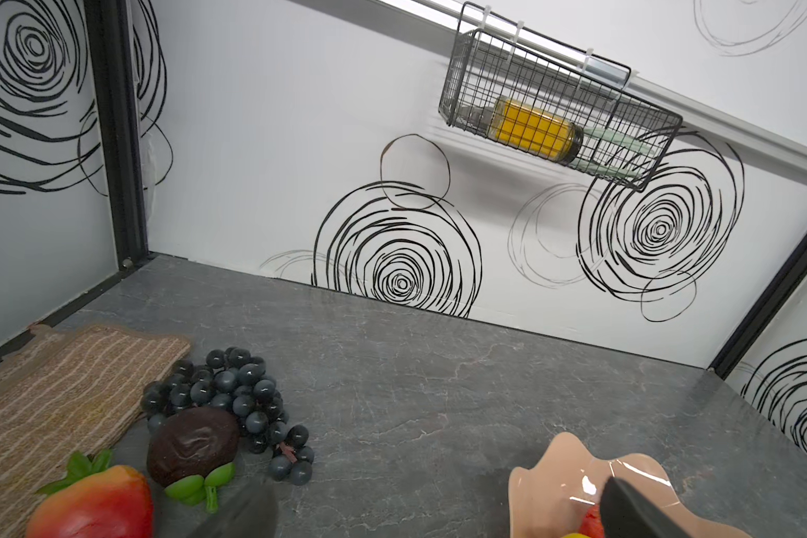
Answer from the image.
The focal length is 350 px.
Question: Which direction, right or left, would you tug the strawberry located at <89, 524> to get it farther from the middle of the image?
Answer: left

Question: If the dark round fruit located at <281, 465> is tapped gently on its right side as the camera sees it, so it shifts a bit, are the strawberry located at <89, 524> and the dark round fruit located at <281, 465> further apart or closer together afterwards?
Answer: closer together

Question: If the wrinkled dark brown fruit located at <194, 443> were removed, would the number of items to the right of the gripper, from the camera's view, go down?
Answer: no

